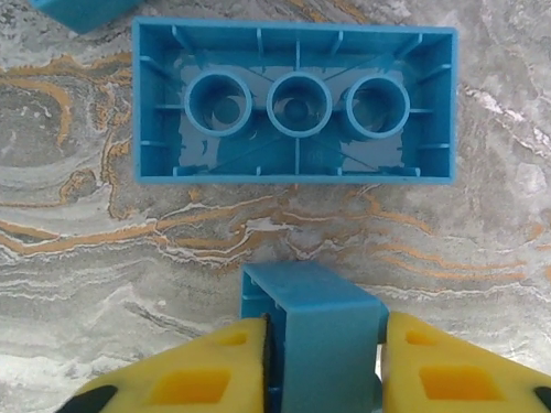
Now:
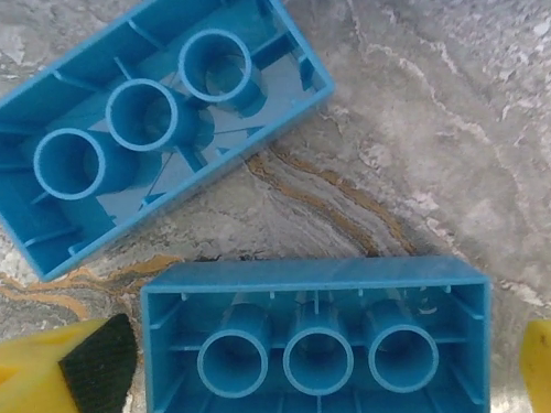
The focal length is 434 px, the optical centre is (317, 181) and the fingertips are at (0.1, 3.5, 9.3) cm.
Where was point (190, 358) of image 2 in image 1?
[172, 118]
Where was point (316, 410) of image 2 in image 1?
[294, 151]
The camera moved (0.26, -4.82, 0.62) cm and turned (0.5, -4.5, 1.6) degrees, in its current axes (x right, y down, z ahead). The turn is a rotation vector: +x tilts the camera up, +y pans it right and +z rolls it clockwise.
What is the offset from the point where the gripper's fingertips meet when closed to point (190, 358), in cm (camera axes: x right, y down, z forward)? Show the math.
Same point in image 1: (172, 118)
Lens distortion: small
With the camera's turn undone = (172, 118) rotated by (-0.5, 4.5, -1.6) degrees = (208, 127)
Disparity in y = 127 - 358 = -231 px
Pixels from centre = 127 - 181 = -54 px
Depth = (focal length * move down - pixels from centre * move ahead) / disparity = (434 * (-4.82) - (-54) * 0.62) / (-231) = (-2091.88 - (-33.48)) / (-231) = -2058.4 / (-231) = 8.9 cm
Right of the camera = (x - centre x) * depth / focal length = (190 - 317) * 8.9 / 434 = -2.6 cm
Down from the camera = (y - centre y) * depth / focal length = (358 - 181) * 8.9 / 434 = 3.6 cm
From the fingertips = (right, down, depth) - fingertips = (-2.6, 3.6, 8.9) - (0.1, 3.5, 9.3) = (-2.7, 0.1, -0.4) cm
Between the fingers? maybe
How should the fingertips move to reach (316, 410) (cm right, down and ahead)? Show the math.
Same point in image 1: (294, 151)
Lens distortion: small
With the camera's turn undone = (294, 151) rotated by (-0.5, 4.5, -1.6) degrees = (327, 155)
Disparity in y = 155 - 410 = -255 px
Pixels from centre = 155 - 181 = -26 px
Depth = (focal length * move down - pixels from centre * move ahead) / disparity = (434 * (-4.82) - (-26) * 0.62) / (-255) = (-2091.88 - (-16.12)) / (-255) = -2075.76 / (-255) = 8.1 cm
Right of the camera = (x - centre x) * depth / focal length = (316 - 317) * 8.1 / 434 = 0.0 cm
Down from the camera = (y - centre y) * depth / focal length = (410 - 181) * 8.1 / 434 = 4.3 cm
From the fingertips = (right, down, depth) - fingertips = (0.0, 4.3, 8.1) - (0.1, 3.5, 9.3) = (-0.1, 0.8, -1.2) cm
Between the fingers? yes
